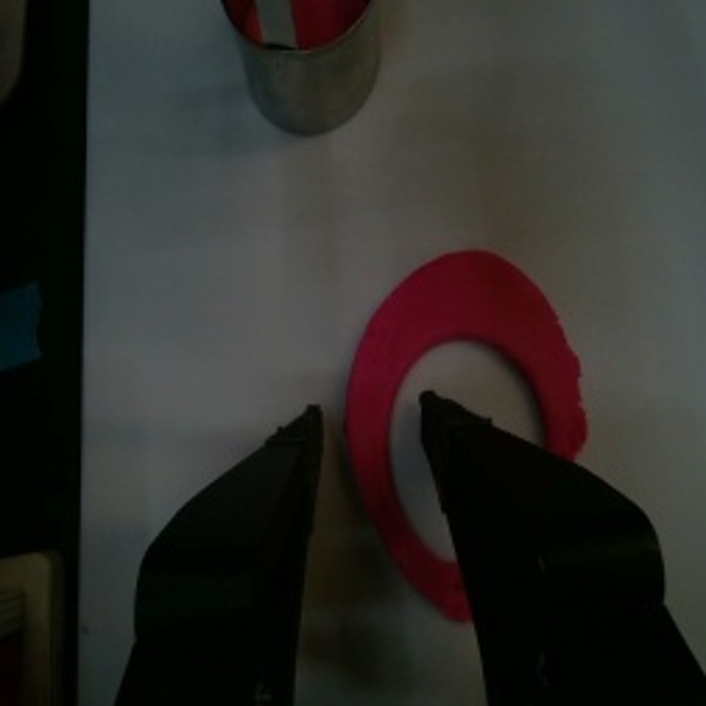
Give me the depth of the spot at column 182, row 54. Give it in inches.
6.7
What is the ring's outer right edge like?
Rough and ragged
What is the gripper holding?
The gripper looks open, with its jaws on either side of one edge of a red ring and nothing clearly held.
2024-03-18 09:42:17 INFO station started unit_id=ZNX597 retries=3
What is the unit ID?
The unit ID is ZNX597.
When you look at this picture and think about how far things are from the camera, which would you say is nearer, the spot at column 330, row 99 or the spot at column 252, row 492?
spot at column 252, row 492
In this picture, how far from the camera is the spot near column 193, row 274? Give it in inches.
6.2
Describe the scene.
Two dark gripper jaws reach over a flat, pale surface in dim light, around one side of a pinkish-red ring. A round metal container with something red inside stands at the top. A dark area with a bit of blue lies along the left side.
